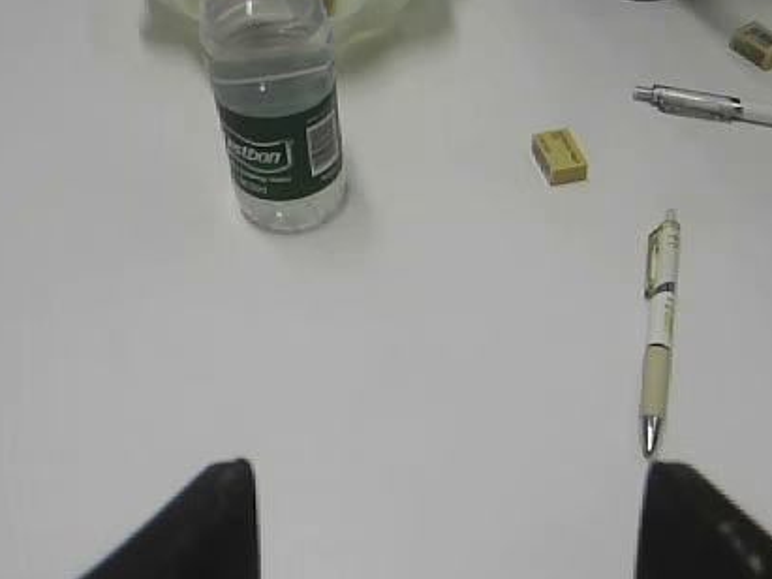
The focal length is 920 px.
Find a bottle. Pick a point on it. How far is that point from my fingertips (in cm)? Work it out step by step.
Where the fingertips would meet: pixel (446, 552), depth ≈ 12.0 cm
Bottle: pixel (263, 23), depth ≈ 40.0 cm
Ahead = object depth − fingertip depth = 40.0 − 12.0 = 28.0 cm
Right of the fingertips ≈ -7.2 cm
Down from the fingertips ≈ -14.6 cm
Distance = √(ahead² + right² + down²) = √(28.0² + (-7.2)² + (-14.6)²) = 32.4 cm
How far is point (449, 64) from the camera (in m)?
0.576
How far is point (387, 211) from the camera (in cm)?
48.9
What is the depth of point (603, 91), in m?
0.557
